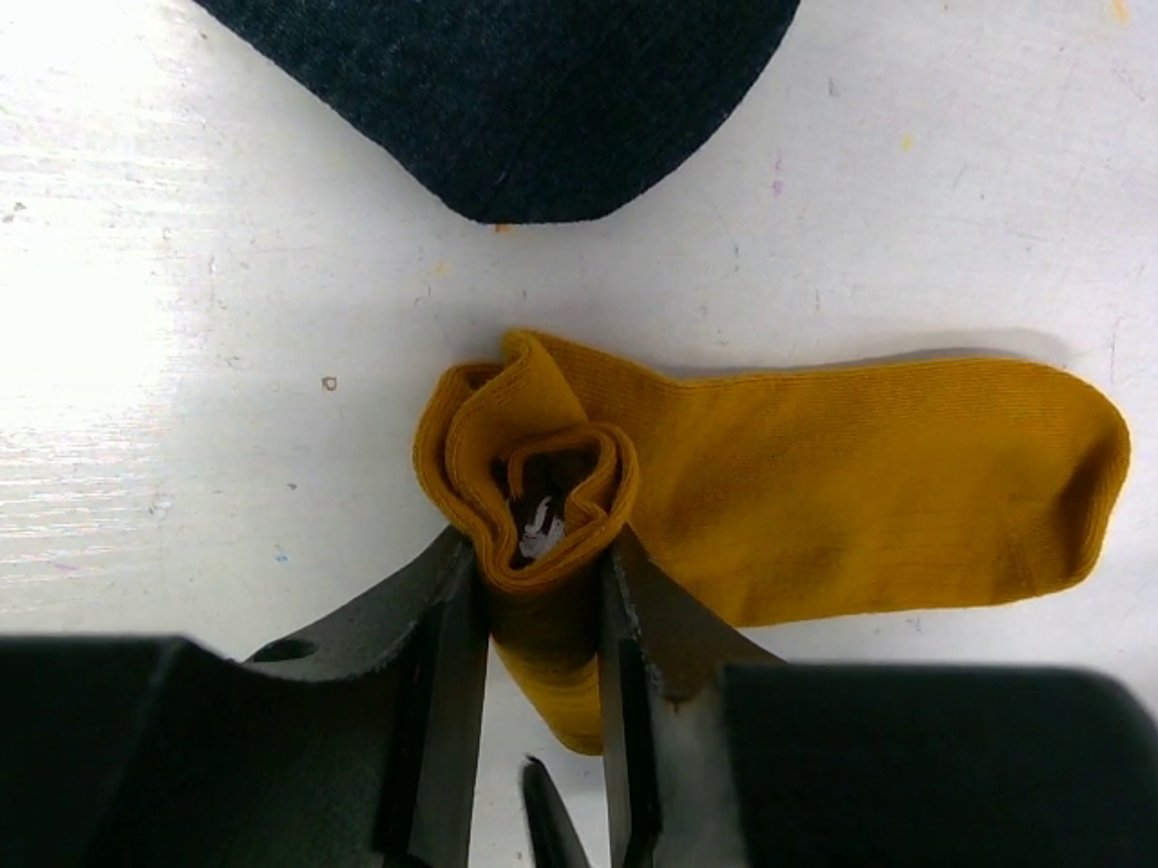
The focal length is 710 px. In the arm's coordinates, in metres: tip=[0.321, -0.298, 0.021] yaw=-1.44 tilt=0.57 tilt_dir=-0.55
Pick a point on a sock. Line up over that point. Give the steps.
Sock: at (934, 483)
Where the gripper would land: (548, 522)
Offset right in the image ≈ 0.111 m
Offset up in the image ≈ -0.013 m (measured parallel to the ground, though from here the point appears above the landing spot)
Image right, in the arm's axes = (cos(yaw), sin(yaw)) = (cos(-1.44), sin(-1.44)) = (0.130, -0.991)
Image up, in the arm's axes = (-sin(yaw), cos(yaw)) = (0.991, 0.130)
Move = offset right × image right + offset up × image up = 0.111 × (0.130, -0.991) + (-0.013) × (0.991, 0.130) = (0.002, -0.112) m
Target = tip + move = (0.321, -0.298) + (0.002, -0.112) = (0.323, -0.410) m
Length of the move = √(0.002² + (-0.112)²) = 0.112 m
Lined up to begin with (within 0.02 m)? 0.112 ≥ 0.02, so no
